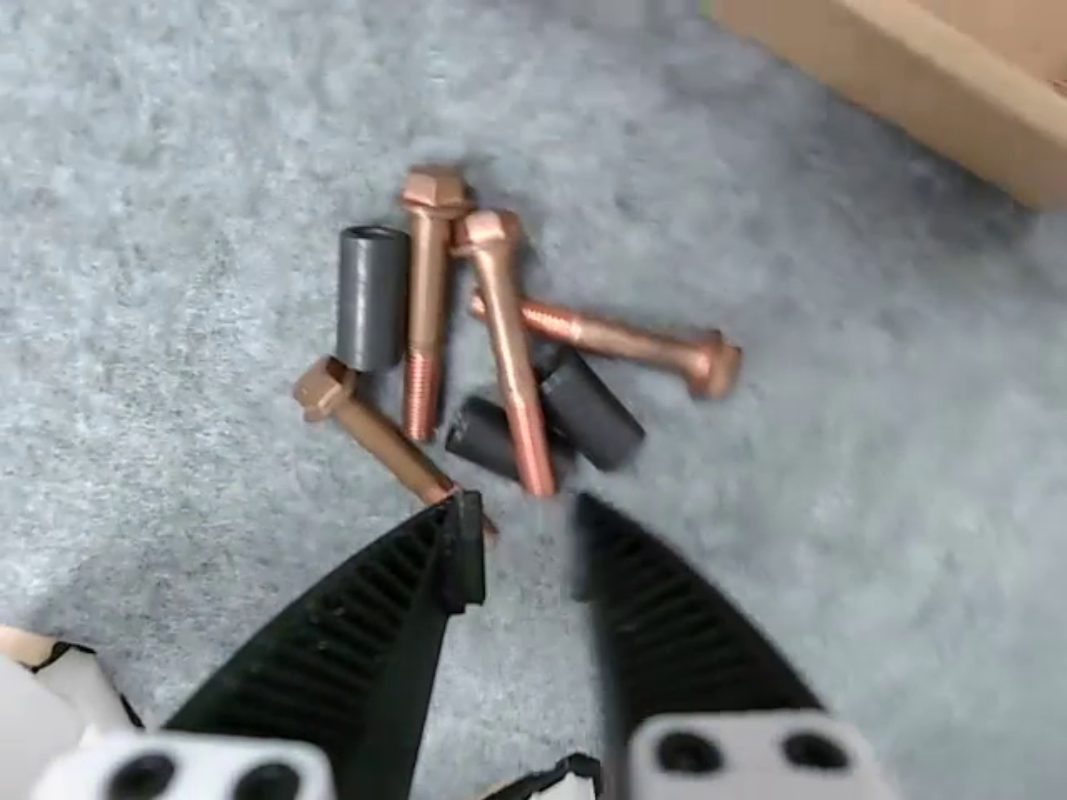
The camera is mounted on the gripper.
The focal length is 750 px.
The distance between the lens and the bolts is 194 mm.
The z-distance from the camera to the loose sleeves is 187 mm.
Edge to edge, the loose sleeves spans 17 mm.
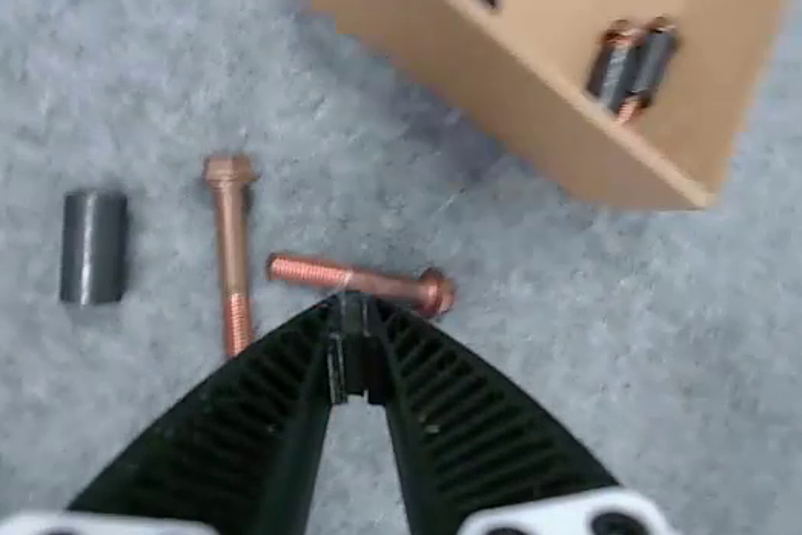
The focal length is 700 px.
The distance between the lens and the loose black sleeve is 207 mm.
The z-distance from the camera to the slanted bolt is 228 mm.
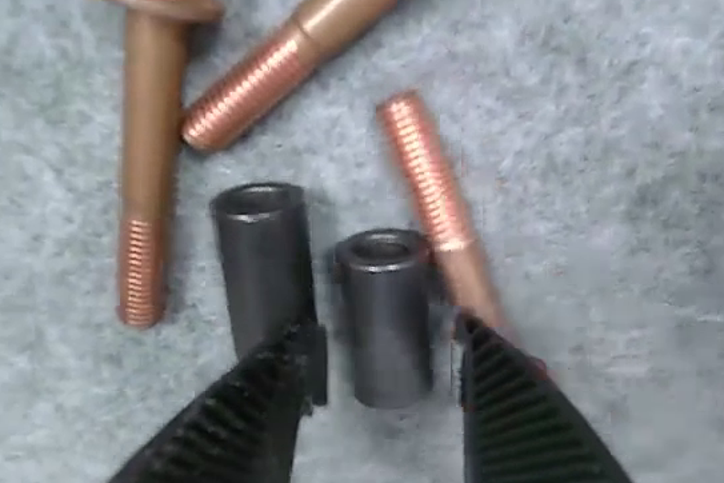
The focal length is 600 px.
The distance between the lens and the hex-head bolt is 106 mm.
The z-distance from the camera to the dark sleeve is 113 mm.
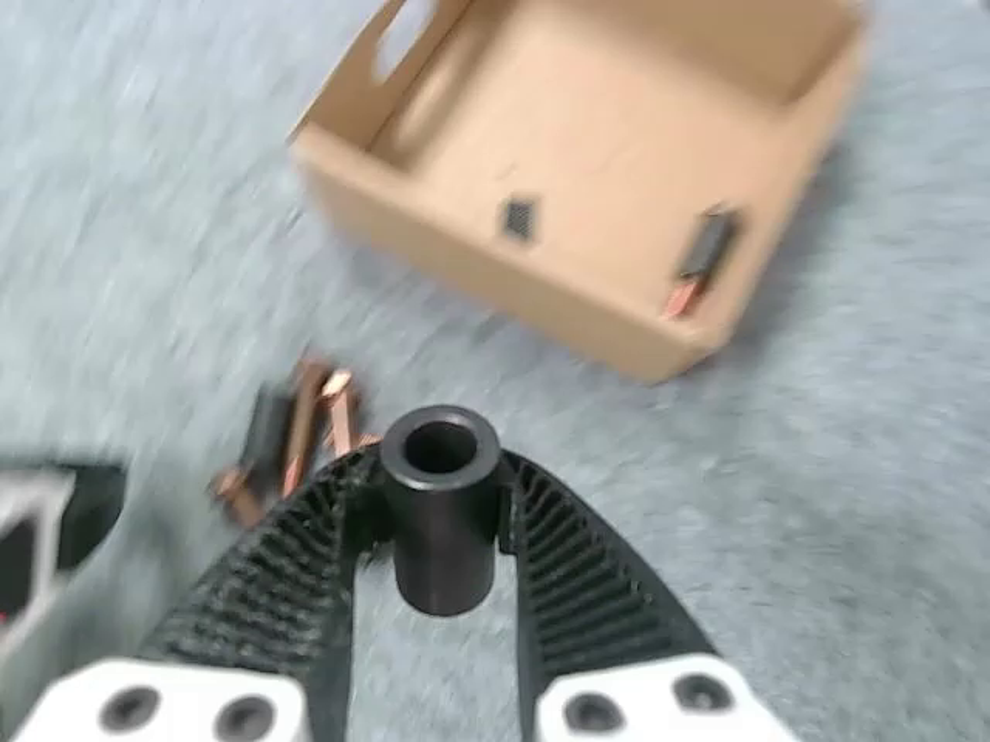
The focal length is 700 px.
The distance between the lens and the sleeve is 122 mm.
